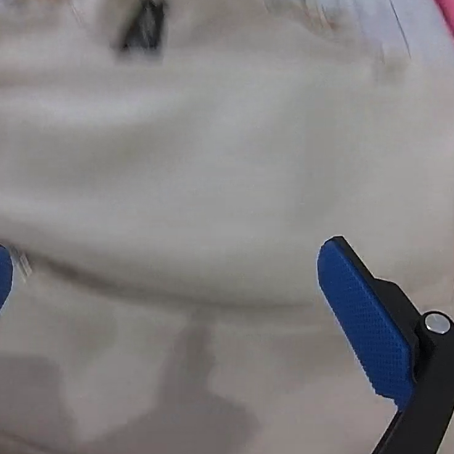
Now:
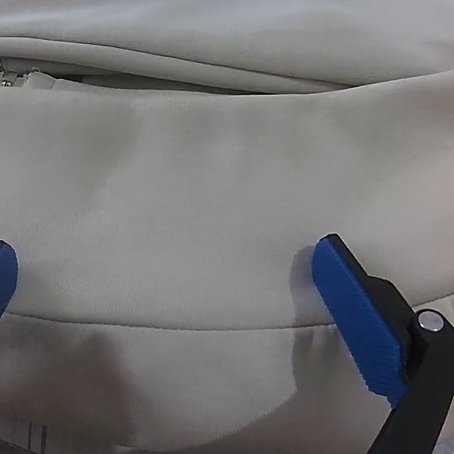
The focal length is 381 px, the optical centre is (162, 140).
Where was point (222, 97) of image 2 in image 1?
[181, 313]
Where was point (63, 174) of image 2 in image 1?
[57, 355]
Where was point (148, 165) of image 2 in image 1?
[118, 359]
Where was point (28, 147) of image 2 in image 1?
[32, 329]
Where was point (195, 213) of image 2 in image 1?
[146, 398]
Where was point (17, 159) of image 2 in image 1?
[24, 337]
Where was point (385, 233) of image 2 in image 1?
[285, 429]
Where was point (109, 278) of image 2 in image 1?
[84, 430]
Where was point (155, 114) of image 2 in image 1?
[127, 320]
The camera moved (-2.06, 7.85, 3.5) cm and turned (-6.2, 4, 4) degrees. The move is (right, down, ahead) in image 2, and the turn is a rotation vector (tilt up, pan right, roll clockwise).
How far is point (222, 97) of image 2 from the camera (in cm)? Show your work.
Same point in image 1: (181, 313)
Lens distortion: too large to triangulate
Depth ≈ 14.0 cm
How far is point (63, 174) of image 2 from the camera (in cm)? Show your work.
Same point in image 1: (57, 355)
Lens distortion: too large to triangulate
Depth ≈ 13.1 cm
